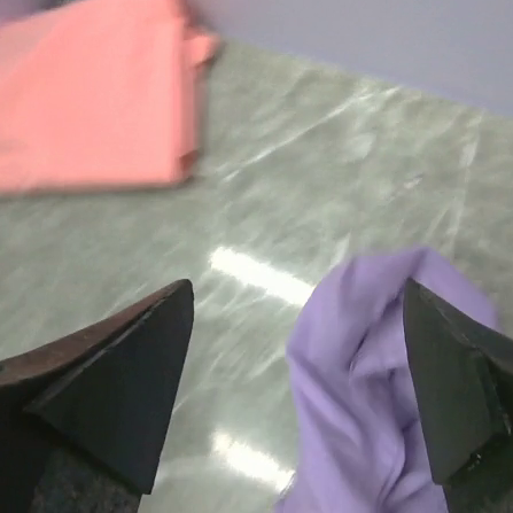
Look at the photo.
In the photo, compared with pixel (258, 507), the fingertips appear higher.
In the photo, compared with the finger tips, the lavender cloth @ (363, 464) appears lower.
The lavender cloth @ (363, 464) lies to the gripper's right.
